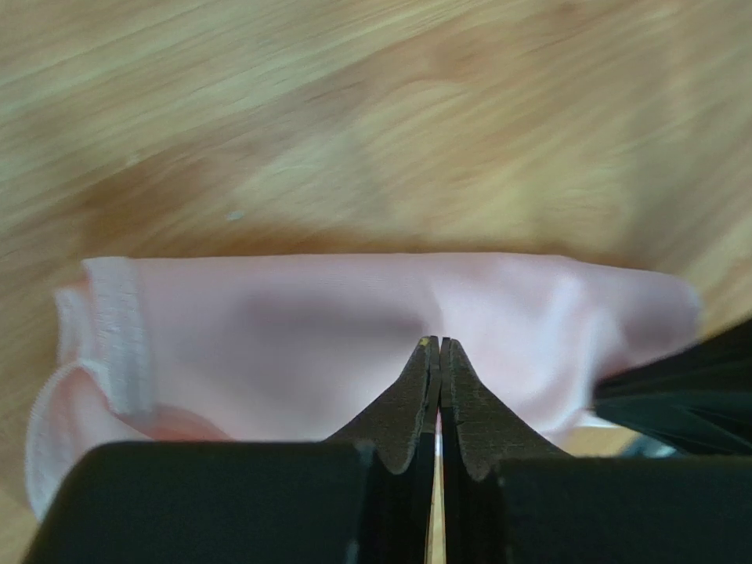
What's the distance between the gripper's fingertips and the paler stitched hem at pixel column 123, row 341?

8.3 cm

